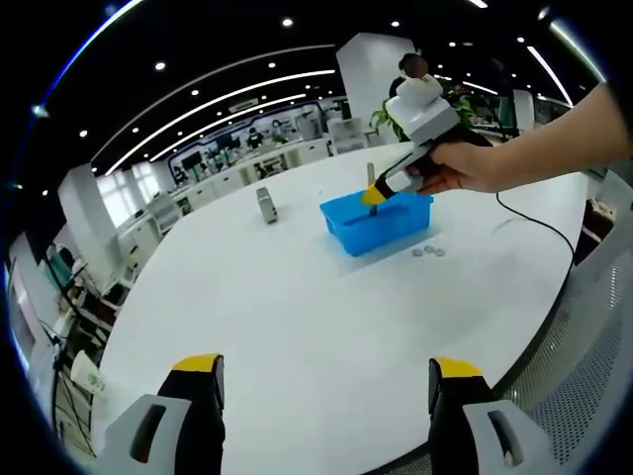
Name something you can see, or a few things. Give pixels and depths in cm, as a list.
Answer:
- table (298, 298): 27.0 cm
- container (382, 226): 29.6 cm

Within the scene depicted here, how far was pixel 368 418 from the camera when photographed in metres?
0.134

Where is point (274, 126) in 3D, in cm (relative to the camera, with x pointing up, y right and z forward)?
(330.5, -135.8, 438.1)

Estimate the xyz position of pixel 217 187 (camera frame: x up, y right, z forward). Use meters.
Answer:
(0.894, -1.423, 2.291)

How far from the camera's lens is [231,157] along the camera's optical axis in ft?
14.848

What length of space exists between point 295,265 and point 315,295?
3.15 inches

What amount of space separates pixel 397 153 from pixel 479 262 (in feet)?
2.619

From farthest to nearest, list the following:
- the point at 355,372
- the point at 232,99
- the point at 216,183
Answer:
the point at 232,99 > the point at 216,183 > the point at 355,372

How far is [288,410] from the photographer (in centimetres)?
15.2

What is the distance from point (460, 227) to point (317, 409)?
1.127 feet

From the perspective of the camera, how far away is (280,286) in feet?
0.974

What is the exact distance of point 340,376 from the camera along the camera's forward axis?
0.566ft

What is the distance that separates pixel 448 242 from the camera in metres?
0.285

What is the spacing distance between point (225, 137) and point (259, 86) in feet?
5.183

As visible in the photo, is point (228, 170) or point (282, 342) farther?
point (228, 170)

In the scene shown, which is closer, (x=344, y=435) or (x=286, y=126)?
(x=344, y=435)

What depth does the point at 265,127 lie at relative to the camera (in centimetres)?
434.5

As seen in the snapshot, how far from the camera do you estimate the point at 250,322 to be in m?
0.252
